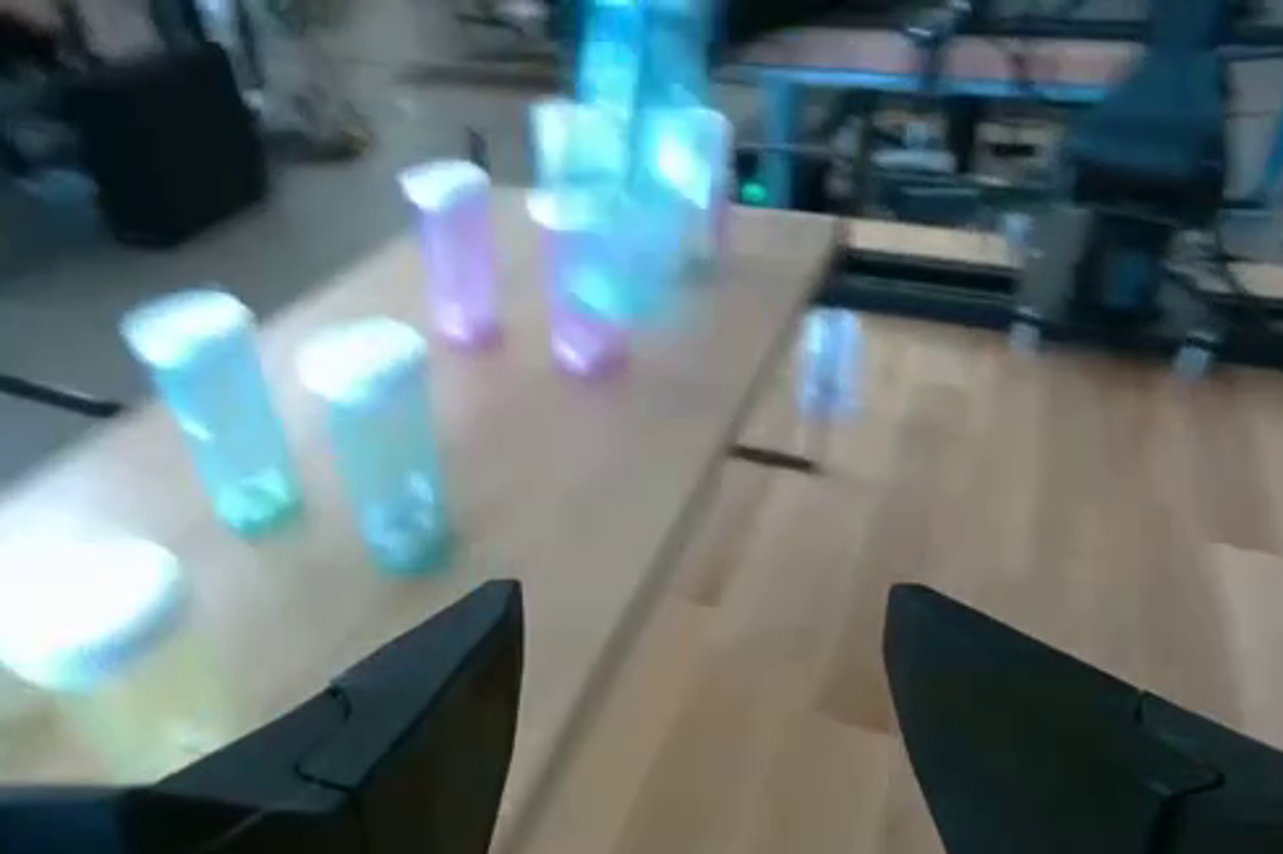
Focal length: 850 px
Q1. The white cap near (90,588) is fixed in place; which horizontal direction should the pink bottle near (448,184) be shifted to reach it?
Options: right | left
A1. left

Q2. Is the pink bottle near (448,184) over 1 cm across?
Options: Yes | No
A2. Yes

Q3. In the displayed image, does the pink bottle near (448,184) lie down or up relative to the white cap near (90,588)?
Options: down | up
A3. up

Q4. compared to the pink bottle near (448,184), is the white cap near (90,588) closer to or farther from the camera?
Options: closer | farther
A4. closer

